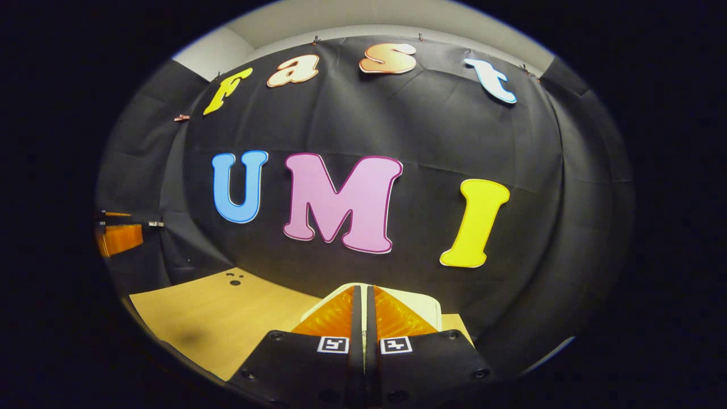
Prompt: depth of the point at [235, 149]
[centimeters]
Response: 52.1 centimeters

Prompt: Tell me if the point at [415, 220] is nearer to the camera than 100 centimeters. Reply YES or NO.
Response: YES

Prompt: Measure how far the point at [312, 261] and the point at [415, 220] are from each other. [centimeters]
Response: 36.5 centimeters

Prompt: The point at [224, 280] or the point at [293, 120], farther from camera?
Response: The point at [224, 280]

